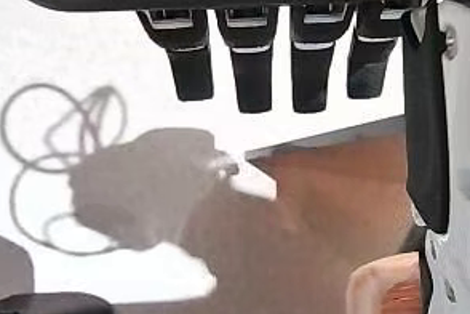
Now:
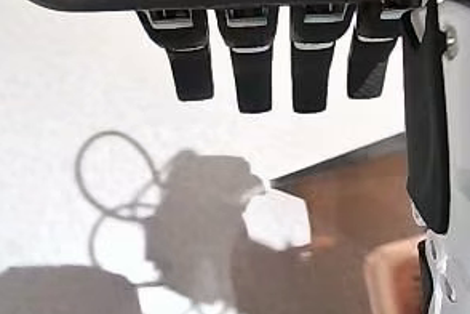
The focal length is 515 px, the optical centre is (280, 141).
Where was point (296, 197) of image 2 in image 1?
[266, 174]
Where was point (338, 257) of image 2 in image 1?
[297, 245]
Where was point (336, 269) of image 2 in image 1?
[293, 258]
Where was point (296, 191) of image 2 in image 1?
[267, 167]
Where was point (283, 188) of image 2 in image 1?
[252, 162]
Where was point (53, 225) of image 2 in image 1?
[5, 142]
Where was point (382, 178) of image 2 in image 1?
[360, 177]
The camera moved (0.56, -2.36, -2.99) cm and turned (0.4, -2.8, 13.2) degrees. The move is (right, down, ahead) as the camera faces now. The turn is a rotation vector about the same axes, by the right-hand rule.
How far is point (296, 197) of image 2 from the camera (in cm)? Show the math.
Same point in image 1: (266, 174)
Lens distortion: small
Corrected for the turn = (266, 174) rotated by (-0.4, 2.8, -13.2) degrees = (299, 177)
Disparity in y = 177 − 197 = -20 px
Pixels from centre = 177 − 141 = 36 px
Depth = (focal length × move down − pixels from centre × move ahead) ÷ disparity = (515 × (-2.36) − 36 × (-2.99)) ÷ (-20) = (-1215.4 − (-107.64)) ÷ (-20) = -1107.76 ÷ (-20) = 55.4 cm
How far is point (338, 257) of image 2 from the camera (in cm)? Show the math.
Same point in image 1: (297, 245)
Lens distortion: small
Corrected for the turn = (297, 245) rotated by (-0.4, 2.8, -13.2) degrees = (346, 240)
Disparity in y = 240 − 257 = -17 px
Pixels from centre = 240 − 141 = 99 px
Depth = (focal length × move down − pixels from centre × move ahead) ÷ disparity = (515 × (-2.36) − 99 × (-2.99)) ÷ (-17) = (-1215.4 − (-296.01)) ÷ (-17) = -919.39 ÷ (-17) = 54.1 cm
